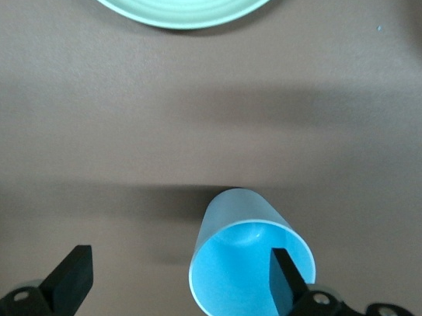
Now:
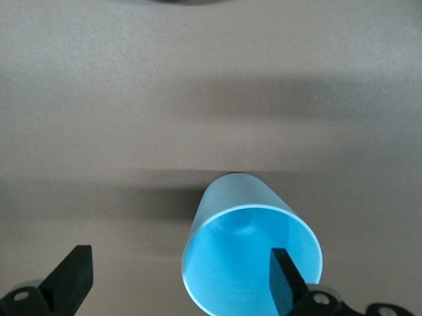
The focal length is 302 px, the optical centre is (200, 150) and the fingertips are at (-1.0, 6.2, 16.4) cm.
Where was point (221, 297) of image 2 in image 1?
[225, 304]
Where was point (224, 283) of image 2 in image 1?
[228, 291]
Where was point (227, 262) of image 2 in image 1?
[230, 272]
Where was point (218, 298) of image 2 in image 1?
[222, 304]
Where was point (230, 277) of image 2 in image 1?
[233, 286]
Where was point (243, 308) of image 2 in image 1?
[245, 314]
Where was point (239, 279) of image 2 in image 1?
[241, 288]
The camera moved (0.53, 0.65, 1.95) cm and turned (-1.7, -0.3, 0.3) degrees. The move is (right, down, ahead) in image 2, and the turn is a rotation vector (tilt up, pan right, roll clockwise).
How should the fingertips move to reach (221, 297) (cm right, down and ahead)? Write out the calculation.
Match in image 1: (225, 304)
Lens distortion: small
With the camera's turn undone = (225, 304) rotated by (1.7, 0.3, -0.3) degrees = (227, 293)
Parallax in x = 227 - 221 = 6 px, too small to triangulate
Depth by eye ~ 18.7 cm
Right of the camera = (x - centre x) * depth / focal length = (221 - 200) * 18.7 / 302 = 1.3 cm
Down from the camera = (y - centre y) * depth / focal length = (297 - 150) * 18.7 / 302 = 9.1 cm
From the fingertips = (right, down, depth) - fingertips = (1.3, 9.1, 18.7) - (-1.0, 6.2, 16.4) = (2.3, 2.9, 2.3) cm
Is that point where the fingertips would close? no
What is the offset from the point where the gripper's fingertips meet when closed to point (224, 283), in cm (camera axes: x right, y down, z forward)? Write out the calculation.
Match in image 1: (228, 291)
Lens distortion: small
With the camera's turn undone = (228, 291) rotated by (1.7, 0.3, -0.3) degrees = (230, 280)
Parallax in x = 230 - 224 = 6 px, too small to triangulate
Depth by eye ~ 19.9 cm
Right of the camera = (x - centre x) * depth / focal length = (224 - 200) * 19.9 / 302 = 1.6 cm
Down from the camera = (y - centre y) * depth / focal length = (283 - 150) * 19.9 / 302 = 8.8 cm
From the fingertips = (right, down, depth) - fingertips = (1.6, 8.8, 19.9) - (-1.0, 6.2, 16.4) = (2.6, 2.6, 3.5) cm
Is that point where the fingertips would close? no
